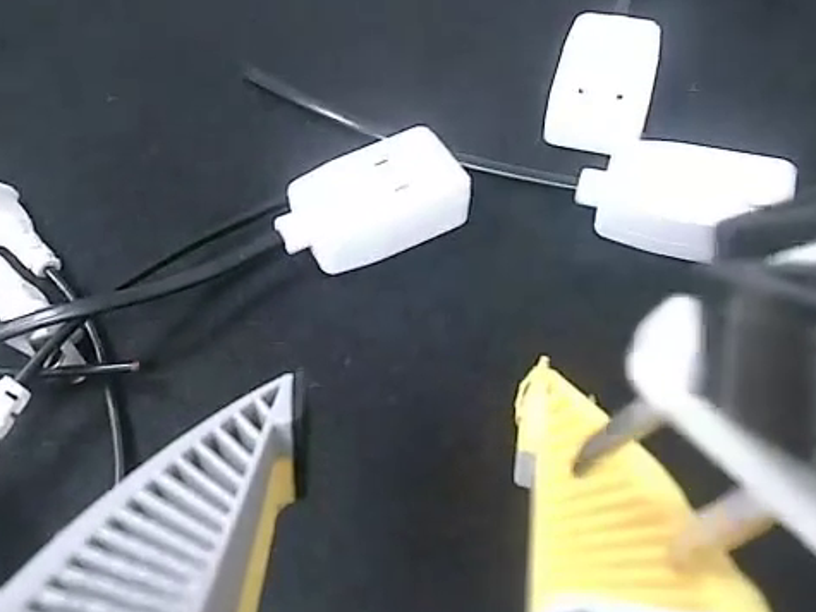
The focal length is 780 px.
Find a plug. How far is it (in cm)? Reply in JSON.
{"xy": [395, 193], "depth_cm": 23.1}
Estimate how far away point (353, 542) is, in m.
0.194
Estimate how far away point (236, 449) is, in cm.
10.4
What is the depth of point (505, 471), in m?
0.201
